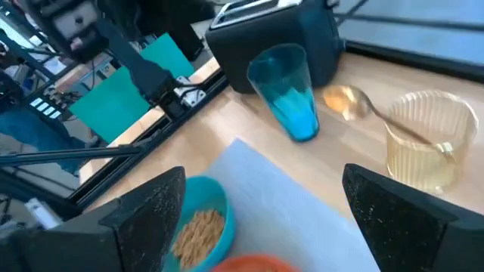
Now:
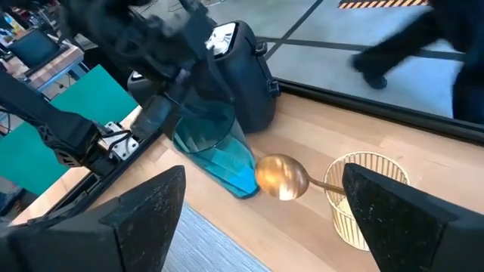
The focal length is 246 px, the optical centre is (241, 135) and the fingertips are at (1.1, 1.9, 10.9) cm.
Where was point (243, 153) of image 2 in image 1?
[308, 94]
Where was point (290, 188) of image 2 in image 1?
[353, 110]
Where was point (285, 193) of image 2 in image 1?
[349, 114]
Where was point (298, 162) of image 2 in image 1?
[364, 93]
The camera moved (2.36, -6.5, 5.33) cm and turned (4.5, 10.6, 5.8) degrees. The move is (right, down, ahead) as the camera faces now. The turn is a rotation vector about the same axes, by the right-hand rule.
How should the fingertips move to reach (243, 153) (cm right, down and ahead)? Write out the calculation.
Match in image 1: (308, 94)
Lens distortion: small
With the camera's turn undone = (308, 94) rotated by (-4.5, -10.6, -5.8) degrees = (257, 111)
Shift in y = 111 - 153 = -42 px
Pixels from centre = 111 - 135 = -24 px
Depth = (focal length * move down - pixels from centre * move ahead) / shift = (246 * (-6.5) - (-24) * 5.33) / (-42) = (-1599 - (-127.92)) / (-42) = -1471.08 / (-42) = 35.0 cm
Right of the camera ~ 0.3 cm
Down from the camera ~ 2.4 cm
Offset = (right, down, depth) - fingertips = (0.3, 2.4, 35.0) - (1.1, 1.9, 10.9) = (-0.8, 0.5, 24.1) cm
Would the fingertips close on that exact spot? no
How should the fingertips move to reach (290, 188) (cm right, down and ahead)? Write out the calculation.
Match in image 1: (353, 110)
Lens distortion: small
With the camera's turn undone = (353, 110) rotated by (-4.5, -10.6, -5.8) degrees = (299, 122)
Shift in y = 122 - 188 = -66 px
Pixels from centre = 122 - 135 = -13 px
Depth = (focal length * move down - pixels from centre * move ahead) / shift = (246 * (-6.5) - (-13) * 5.33) / (-66) = (-1599 - (-69.29)) / (-66) = -1529.71 / (-66) = 23.2 cm
Right of the camera = (x - centre x) * depth / focal length = (290 - 241) * 23.2 / 246 = 4.6 cm
Down from the camera = (y - centre y) * depth / focal length = (188 - 135) * 23.2 / 246 = 5.0 cm
Offset = (right, down, depth) - fingertips = (4.6, 5.0, 23.2) - (1.1, 1.9, 10.9) = (3.5, 3.1, 12.3) cm
Would the fingertips close on that exact spot? no
